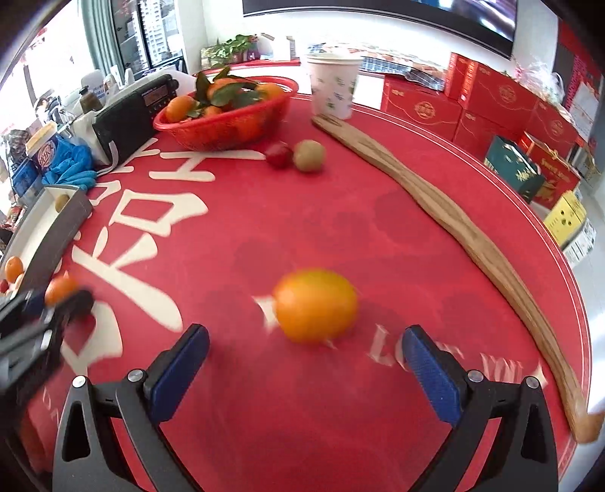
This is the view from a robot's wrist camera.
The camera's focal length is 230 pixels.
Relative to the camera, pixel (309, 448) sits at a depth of 8 centimetres.
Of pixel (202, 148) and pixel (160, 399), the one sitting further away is pixel (202, 148).
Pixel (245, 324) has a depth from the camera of 12 centimetres.
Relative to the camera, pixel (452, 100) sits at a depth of 83 centimetres.
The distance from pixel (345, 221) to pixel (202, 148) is 17 centimetres.
